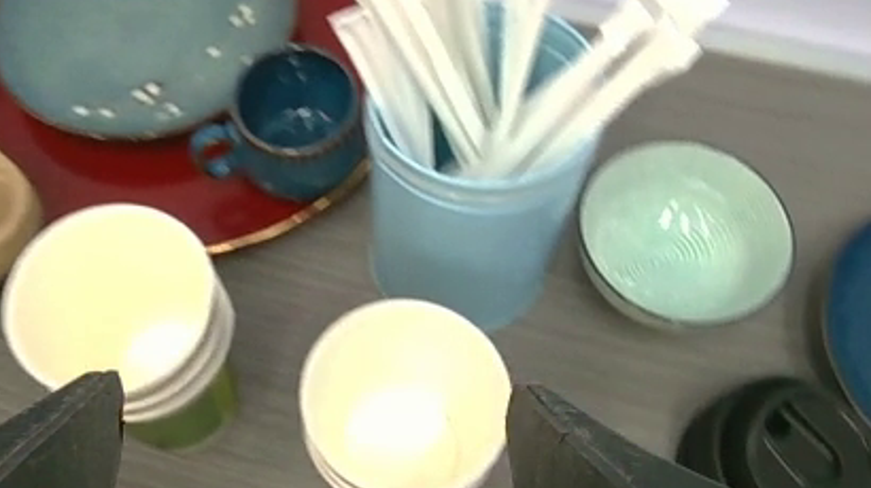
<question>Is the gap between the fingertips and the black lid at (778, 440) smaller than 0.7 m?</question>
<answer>yes</answer>
